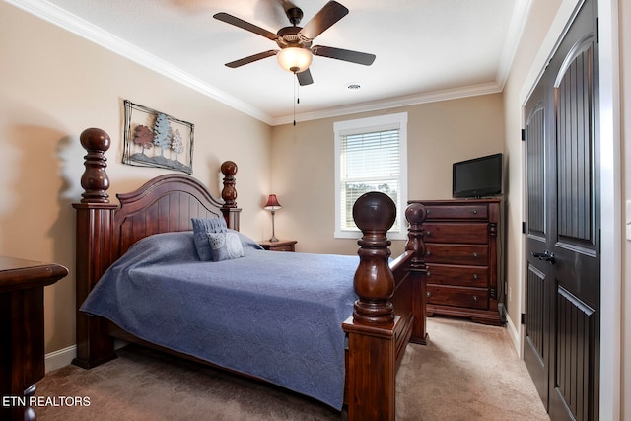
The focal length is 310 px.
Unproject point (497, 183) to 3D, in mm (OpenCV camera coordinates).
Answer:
(1851, -271, 3178)

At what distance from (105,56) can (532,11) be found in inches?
129

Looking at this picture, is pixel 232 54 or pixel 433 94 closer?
pixel 232 54

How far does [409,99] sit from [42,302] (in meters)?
4.11

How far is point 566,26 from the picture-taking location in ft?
4.78

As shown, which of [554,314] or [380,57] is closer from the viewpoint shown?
[554,314]

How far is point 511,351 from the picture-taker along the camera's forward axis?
98.3 inches

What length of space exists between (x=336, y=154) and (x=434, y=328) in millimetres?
2572

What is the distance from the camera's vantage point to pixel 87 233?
225 cm

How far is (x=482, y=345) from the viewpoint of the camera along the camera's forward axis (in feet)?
8.57

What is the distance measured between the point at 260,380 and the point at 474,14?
2.91m

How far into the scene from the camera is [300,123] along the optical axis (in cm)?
472

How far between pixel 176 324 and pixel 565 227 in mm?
2180

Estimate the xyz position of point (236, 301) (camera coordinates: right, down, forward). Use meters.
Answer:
(-0.44, 0.50, 1.74)

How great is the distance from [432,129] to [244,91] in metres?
2.38

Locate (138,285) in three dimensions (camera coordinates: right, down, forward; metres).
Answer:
(-1.21, 0.51, 2.14)

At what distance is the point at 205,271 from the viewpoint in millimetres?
2137

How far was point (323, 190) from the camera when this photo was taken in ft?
14.9

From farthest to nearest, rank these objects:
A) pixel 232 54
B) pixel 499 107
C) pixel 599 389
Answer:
pixel 499 107, pixel 232 54, pixel 599 389

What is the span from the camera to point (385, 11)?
7.59ft

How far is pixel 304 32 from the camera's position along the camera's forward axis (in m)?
2.10

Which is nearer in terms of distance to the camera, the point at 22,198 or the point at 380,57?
the point at 22,198

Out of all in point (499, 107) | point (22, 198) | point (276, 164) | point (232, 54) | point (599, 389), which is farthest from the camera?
point (276, 164)
